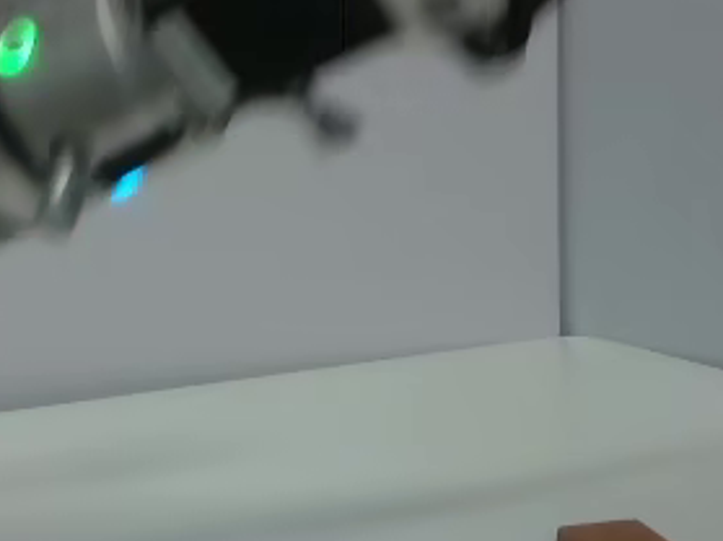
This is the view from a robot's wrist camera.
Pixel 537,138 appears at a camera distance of 975 mm.
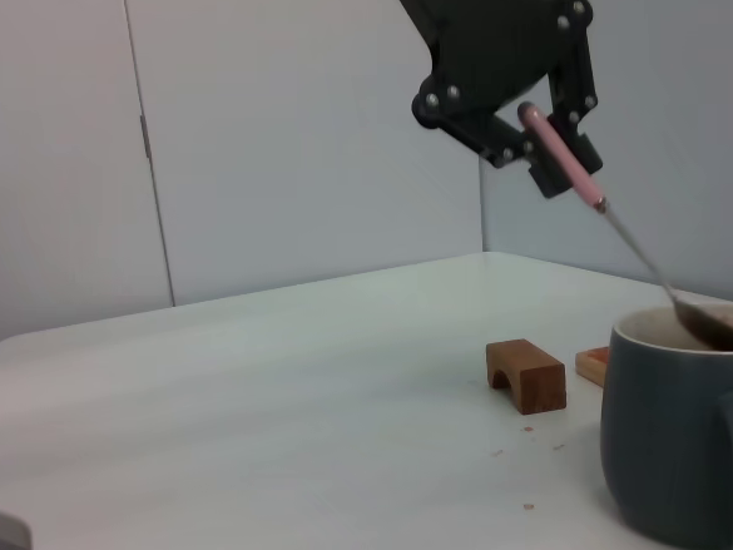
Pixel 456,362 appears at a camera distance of 576 mm.
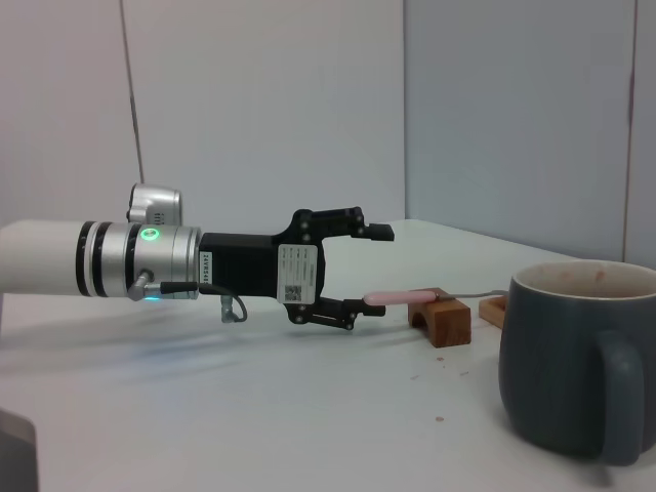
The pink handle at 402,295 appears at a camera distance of 483 mm.
